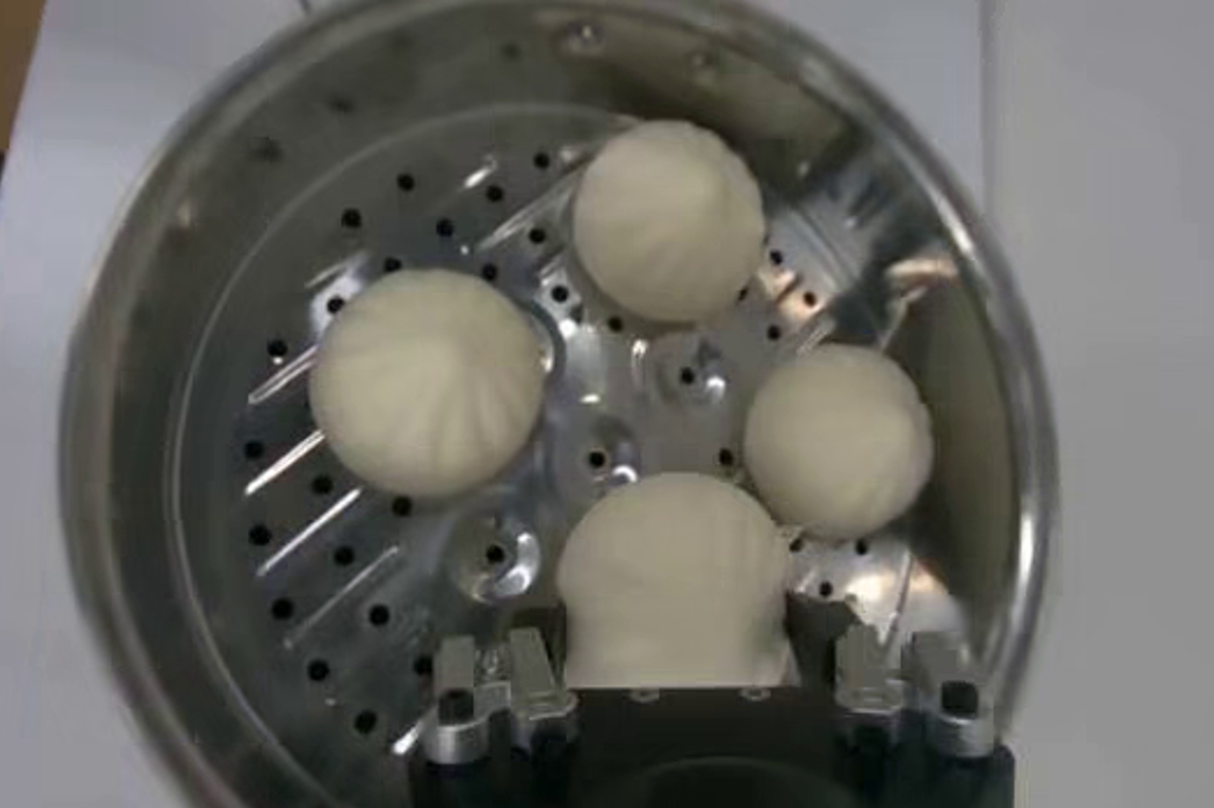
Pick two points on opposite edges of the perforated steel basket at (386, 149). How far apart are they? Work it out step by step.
Real size ≈ 30.7 cm
Edges: (64, 497), (1010, 283)
Apparent size = sqrt((1010 - 64)^2 + (497 - 283)^2) = 970 px
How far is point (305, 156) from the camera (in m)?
0.256
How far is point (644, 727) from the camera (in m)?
0.157
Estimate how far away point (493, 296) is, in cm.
25.2
